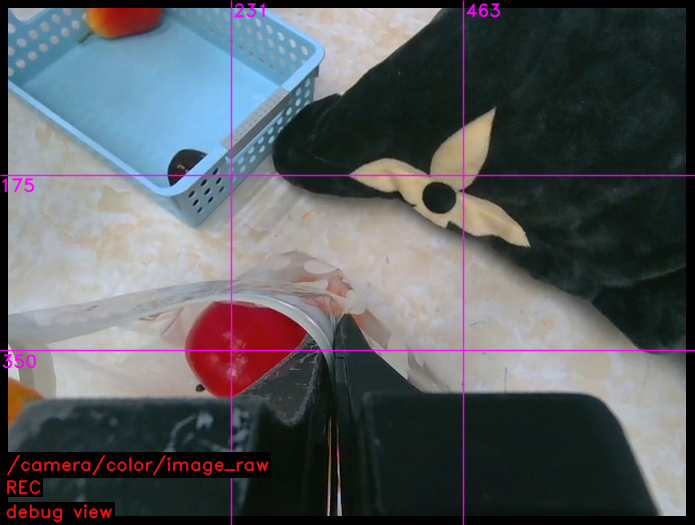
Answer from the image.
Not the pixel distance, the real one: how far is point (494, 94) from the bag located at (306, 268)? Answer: Looks like 212 mm.
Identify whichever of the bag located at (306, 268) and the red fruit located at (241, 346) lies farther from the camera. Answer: The bag, by depth.
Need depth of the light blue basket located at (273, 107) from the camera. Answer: It's about 356 mm away.
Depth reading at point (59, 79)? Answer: I'd say 452 mm.
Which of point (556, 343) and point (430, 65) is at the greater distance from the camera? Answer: It's point (556, 343).
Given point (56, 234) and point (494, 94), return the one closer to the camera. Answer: Point (494, 94) is closest.
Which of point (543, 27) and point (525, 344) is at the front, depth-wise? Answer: Point (543, 27) is the nearer one.
